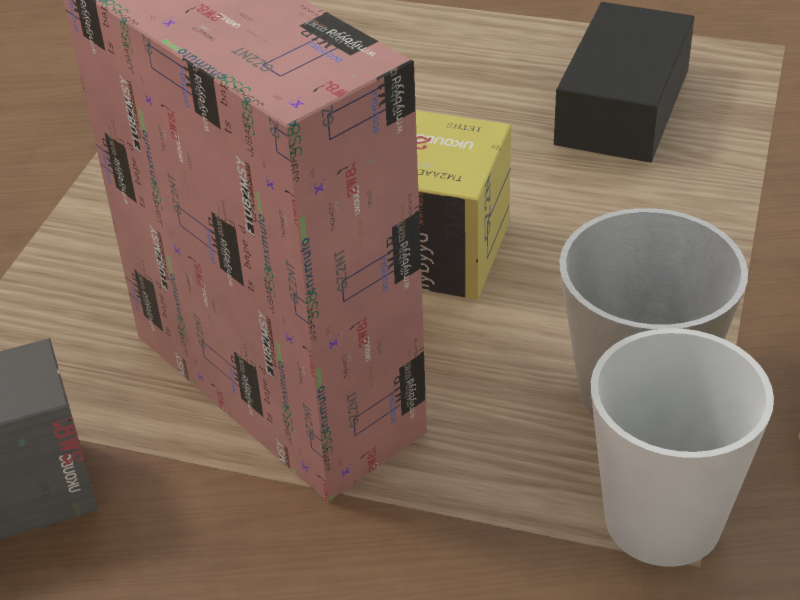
1. Which one's nearer, the cup at (646, 281) or the box at (623, 81)?
a. the cup
b. the box
a. the cup
2. What's the as-the-crow-flies distance from the cup at (646, 281) to the box at (623, 81)?
a. 409 mm
b. 619 mm
c. 179 mm
d. 271 mm
c. 179 mm
3. Give me the depth of point (593, 149).
a. 1346 mm
b. 833 mm
c. 515 mm
b. 833 mm
4. From where this photo was taken, how far away is point (692, 347)?
a. 598 mm
b. 386 mm
a. 598 mm
5. Find the distance between point (442, 557) and the camera.
a. 2181 mm
b. 4106 mm
c. 1159 mm
d. 616 mm
d. 616 mm
6. Which is the more faraway one, point (269, 382) or point (195, 81)?
a. point (195, 81)
b. point (269, 382)
b. point (269, 382)
